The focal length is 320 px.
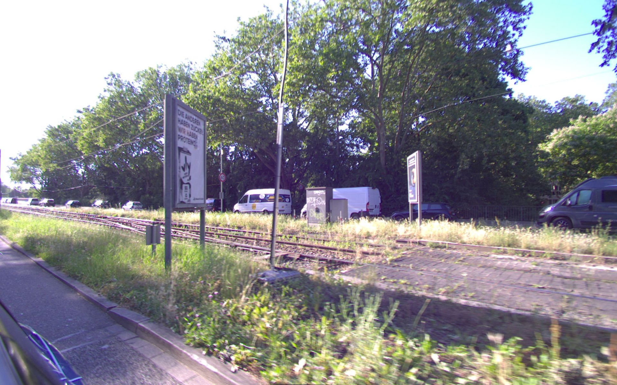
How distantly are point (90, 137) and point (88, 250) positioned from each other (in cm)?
5024

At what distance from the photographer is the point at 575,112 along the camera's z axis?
5909 cm

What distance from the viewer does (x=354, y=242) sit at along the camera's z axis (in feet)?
37.7

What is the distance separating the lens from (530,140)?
2333 centimetres

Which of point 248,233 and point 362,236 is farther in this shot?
point 248,233

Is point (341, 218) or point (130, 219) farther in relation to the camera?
point (130, 219)

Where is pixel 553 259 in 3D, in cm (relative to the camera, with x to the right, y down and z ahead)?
(642, 170, 825)

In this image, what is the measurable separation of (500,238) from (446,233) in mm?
1631

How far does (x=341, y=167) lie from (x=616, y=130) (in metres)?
43.8

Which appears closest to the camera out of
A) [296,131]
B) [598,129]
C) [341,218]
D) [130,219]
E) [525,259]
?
[525,259]

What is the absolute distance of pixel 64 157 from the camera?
211 ft

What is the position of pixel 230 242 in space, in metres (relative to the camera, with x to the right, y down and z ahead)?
(-2.83, 1.91, 12.35)

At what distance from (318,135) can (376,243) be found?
63.0ft

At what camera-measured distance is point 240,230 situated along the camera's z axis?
16956 millimetres

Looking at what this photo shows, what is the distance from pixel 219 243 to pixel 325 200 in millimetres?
5760

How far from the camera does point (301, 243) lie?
12.1 m

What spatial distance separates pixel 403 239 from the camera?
36.8 feet

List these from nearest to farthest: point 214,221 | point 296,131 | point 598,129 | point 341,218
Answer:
point 341,218 < point 214,221 < point 296,131 < point 598,129

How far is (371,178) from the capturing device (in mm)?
26559

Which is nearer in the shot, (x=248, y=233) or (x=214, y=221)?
(x=248, y=233)

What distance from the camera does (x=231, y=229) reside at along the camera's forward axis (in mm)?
17453

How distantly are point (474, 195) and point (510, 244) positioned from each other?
15.4 m

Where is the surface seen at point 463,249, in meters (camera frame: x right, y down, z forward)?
(4.84, 1.72, 9.70)
